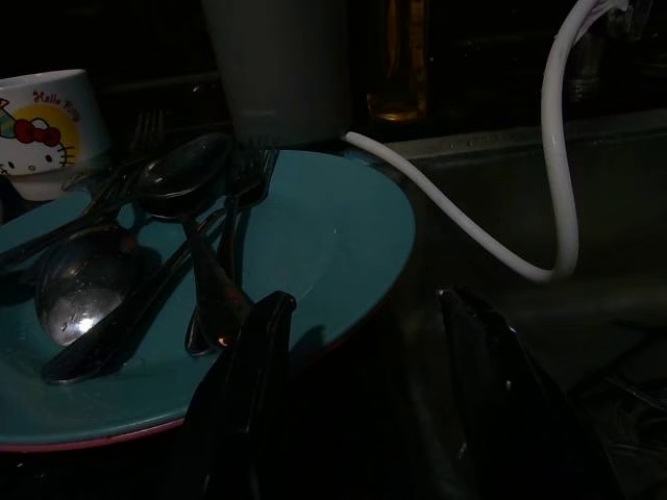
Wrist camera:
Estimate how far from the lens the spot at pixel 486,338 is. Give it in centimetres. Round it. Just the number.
8

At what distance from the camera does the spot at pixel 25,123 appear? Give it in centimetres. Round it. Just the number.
29

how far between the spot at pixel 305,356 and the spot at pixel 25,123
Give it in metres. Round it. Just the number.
0.29

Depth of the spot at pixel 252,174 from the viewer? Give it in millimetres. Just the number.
271

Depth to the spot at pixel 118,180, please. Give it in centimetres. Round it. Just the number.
27

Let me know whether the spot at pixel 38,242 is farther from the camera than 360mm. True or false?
False.

